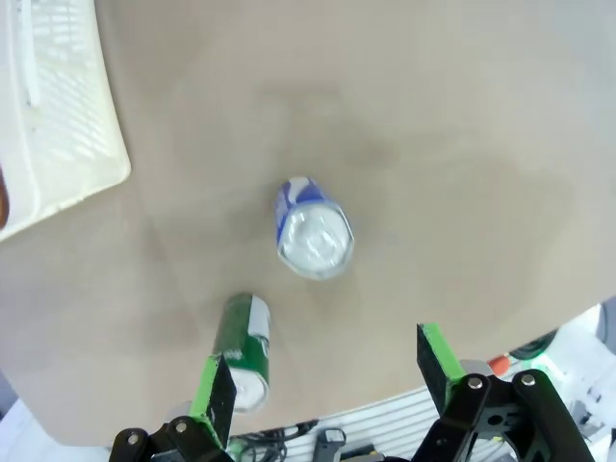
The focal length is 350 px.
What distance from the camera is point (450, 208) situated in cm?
37.7

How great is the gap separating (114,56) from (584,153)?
24.50 inches

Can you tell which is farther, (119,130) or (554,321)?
(554,321)

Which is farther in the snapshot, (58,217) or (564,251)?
(564,251)

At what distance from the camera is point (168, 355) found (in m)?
0.372

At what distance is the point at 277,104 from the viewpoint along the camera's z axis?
1.049 feet

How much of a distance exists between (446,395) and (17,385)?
547 millimetres

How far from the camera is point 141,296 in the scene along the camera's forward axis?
1.142 ft

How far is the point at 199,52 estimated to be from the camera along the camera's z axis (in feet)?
0.965

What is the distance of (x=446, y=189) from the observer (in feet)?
1.213

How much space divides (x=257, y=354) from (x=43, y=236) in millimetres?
269

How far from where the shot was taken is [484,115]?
35.3 centimetres

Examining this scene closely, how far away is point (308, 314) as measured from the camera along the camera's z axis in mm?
384

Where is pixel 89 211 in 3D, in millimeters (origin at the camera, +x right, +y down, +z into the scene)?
(-220, -29, 315)

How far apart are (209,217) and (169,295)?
0.098 meters

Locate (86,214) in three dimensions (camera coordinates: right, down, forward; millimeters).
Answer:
(-225, -26, 315)

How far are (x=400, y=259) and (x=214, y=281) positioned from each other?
0.678ft

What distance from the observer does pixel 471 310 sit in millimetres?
422

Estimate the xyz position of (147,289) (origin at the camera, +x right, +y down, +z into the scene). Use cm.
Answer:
(-16.6, 5.4, 34.7)

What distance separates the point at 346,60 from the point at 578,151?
372 millimetres
